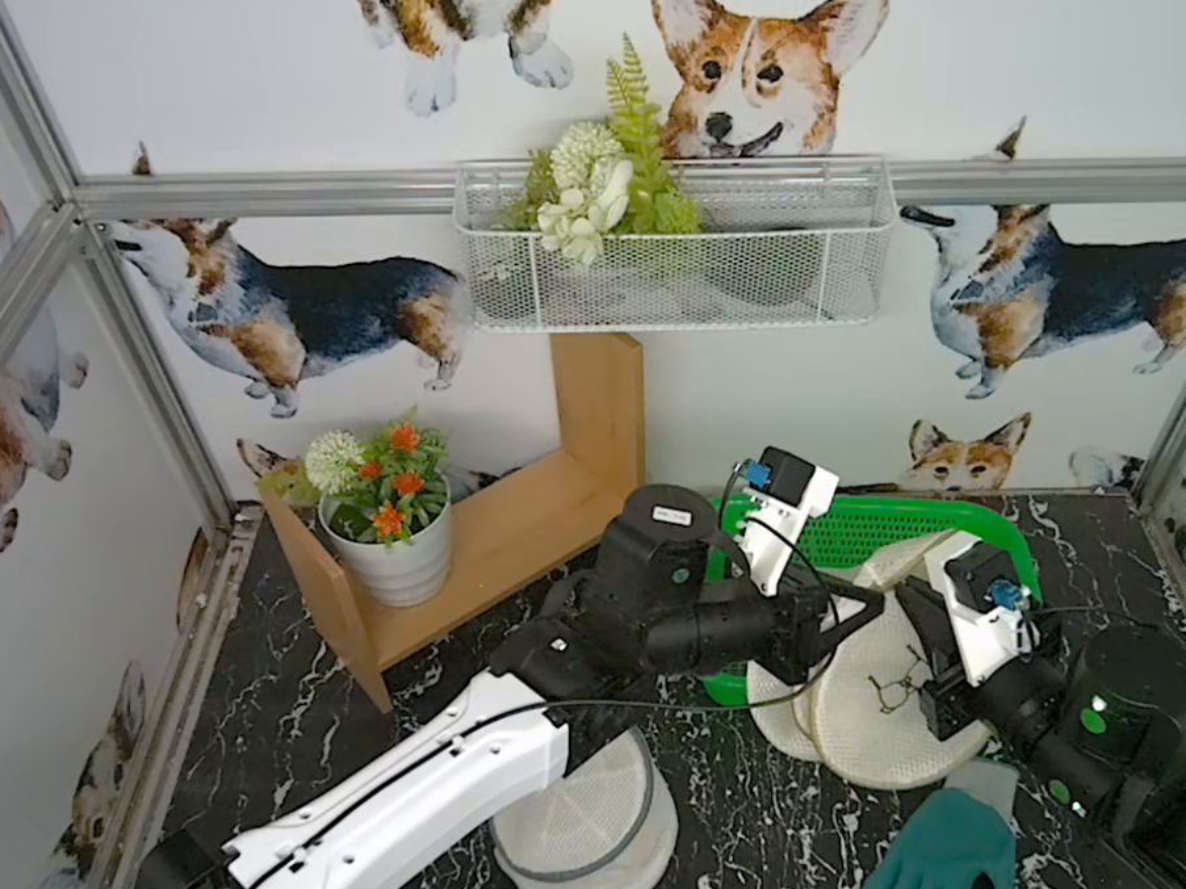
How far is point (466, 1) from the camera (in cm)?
84.0
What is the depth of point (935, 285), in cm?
106.6
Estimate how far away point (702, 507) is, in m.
0.590
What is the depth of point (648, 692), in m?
0.594
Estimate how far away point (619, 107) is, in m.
0.773
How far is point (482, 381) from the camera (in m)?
1.143
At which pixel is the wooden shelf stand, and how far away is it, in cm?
(602, 416), 106.0 cm
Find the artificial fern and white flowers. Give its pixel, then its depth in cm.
(595, 183), 80.4 cm
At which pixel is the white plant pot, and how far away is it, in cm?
(411, 571), 99.1 cm
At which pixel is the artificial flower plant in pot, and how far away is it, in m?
(384, 499), 0.942 m
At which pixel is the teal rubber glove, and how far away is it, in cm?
(960, 834), 95.2 cm
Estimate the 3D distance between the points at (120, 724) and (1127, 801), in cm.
97.0
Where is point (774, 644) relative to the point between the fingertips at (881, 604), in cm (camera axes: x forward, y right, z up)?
-5.6, -8.4, -2.5
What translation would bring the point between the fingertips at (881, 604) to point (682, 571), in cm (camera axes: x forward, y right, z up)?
-12.7, -14.7, 2.2
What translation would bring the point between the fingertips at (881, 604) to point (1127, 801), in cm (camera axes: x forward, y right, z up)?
-17.5, 9.1, -10.3
